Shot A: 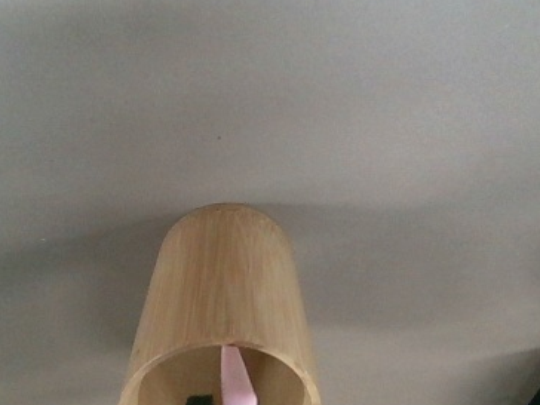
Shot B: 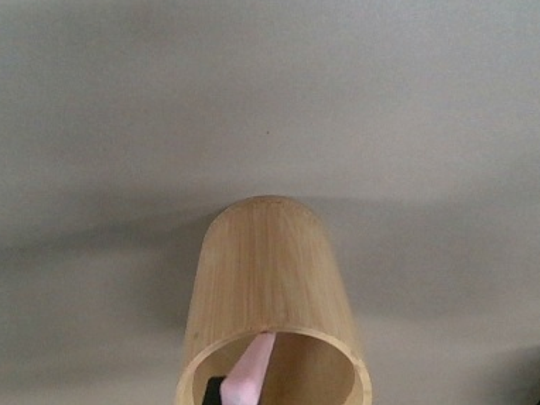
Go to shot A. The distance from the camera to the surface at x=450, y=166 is 32 centimeters.
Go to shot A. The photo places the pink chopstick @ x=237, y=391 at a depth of 16 centimeters.
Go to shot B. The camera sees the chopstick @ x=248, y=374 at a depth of 16 centimeters.
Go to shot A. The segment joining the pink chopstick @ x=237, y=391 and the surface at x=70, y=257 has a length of 21 centimeters.
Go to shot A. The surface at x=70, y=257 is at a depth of 34 centimeters.
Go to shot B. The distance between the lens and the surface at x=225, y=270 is 26 centimeters.
